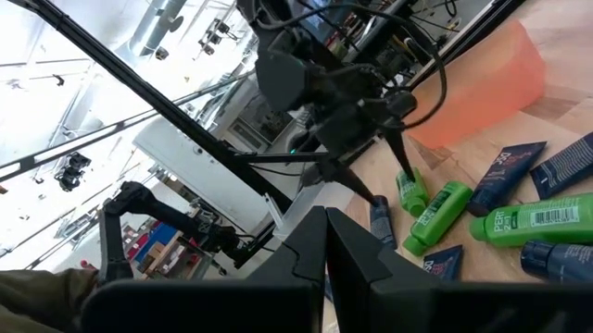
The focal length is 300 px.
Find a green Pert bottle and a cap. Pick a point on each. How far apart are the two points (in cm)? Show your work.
Green Pert bottle: at (414, 198), depth ≈ 40.2 cm
Cap: at (536, 250), depth ≈ 22.3 cm
Offset in the image plane ≈ 2.9 cm
Depth offset = 40.2 - 22.3 = 17.9 cm
Distance = √(offset in the image plane² + depth offset²) = √(2.9² + 17.9²) = 18.1 cm
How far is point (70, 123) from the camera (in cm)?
374.6
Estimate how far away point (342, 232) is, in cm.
8.2
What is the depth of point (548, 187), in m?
0.273
